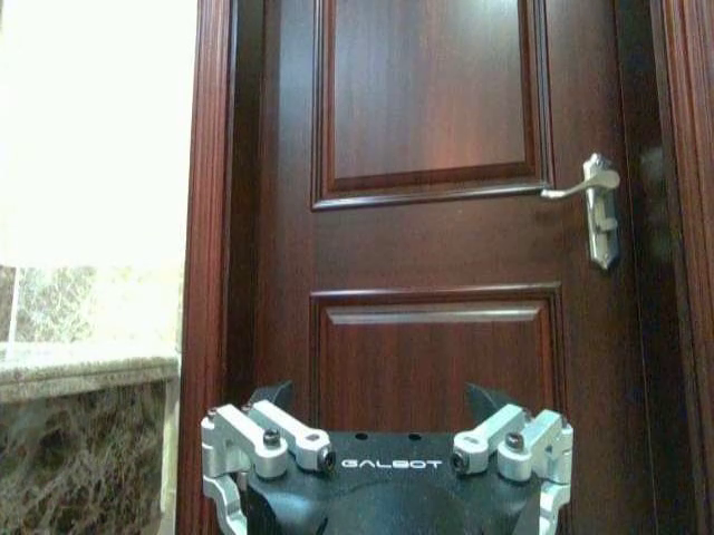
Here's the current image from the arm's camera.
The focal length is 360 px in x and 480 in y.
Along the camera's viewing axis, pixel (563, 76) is 63.7 centimetres out.
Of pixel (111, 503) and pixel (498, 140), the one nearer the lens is pixel (111, 503).
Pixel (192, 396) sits 58.8 centimetres from the camera.
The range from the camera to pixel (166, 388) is 59.7 centimetres.
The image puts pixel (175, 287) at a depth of 61.8 centimetres.
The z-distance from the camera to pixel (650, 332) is 54.2 centimetres.
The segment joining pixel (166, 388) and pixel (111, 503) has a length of 14.0 centimetres.
